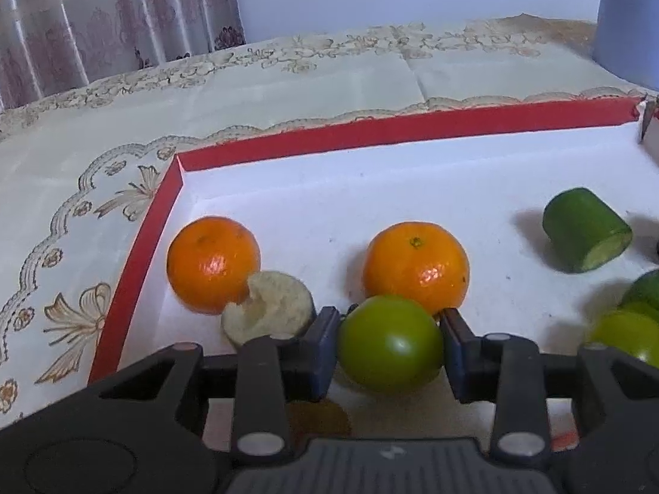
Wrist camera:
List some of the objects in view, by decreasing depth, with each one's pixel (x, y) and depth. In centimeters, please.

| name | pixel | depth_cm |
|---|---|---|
| green cucumber piece | [585, 234] | 18.3 |
| pale bitten fruit piece | [277, 302] | 15.1 |
| brown round fruit | [324, 418] | 12.6 |

